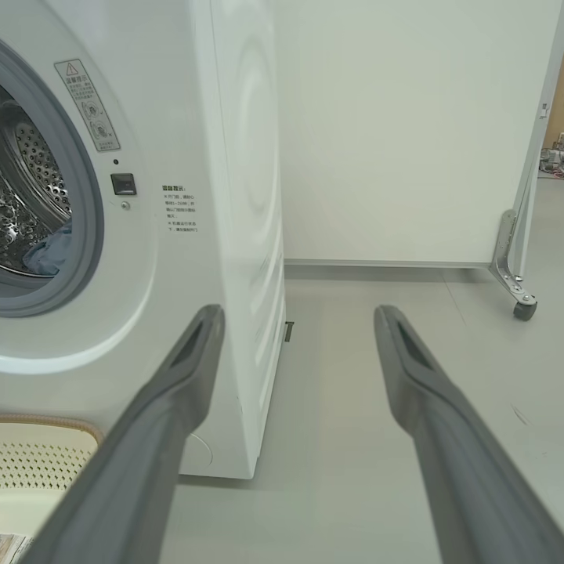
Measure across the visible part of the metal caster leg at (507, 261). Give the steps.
Physical size ~ 24.0 cm
Opposite edges: (499, 226), (521, 320)
Size in the image = sqrt((521 - 499)**2 + (320 - 226)**2) = 97 px
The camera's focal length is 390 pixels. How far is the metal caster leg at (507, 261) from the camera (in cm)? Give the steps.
Depth = focal length * physical size / size in the image = 390 * 24.0 / 97 = 96.5 cm
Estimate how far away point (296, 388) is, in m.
0.73
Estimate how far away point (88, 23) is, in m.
0.28
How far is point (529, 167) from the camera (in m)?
0.86
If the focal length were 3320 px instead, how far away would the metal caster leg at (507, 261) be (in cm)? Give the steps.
Depth = focal length * physical size / size in the image = 3320 * 24.0 / 97 = 821.4 cm
